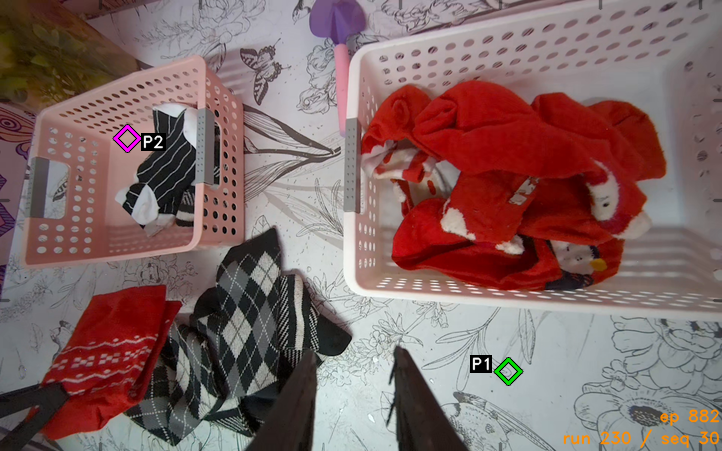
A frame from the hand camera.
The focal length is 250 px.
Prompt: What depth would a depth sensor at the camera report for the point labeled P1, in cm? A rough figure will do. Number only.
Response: 24

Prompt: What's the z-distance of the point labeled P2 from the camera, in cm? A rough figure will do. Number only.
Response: 42

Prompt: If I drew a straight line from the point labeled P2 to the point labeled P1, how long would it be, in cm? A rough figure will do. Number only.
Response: 61

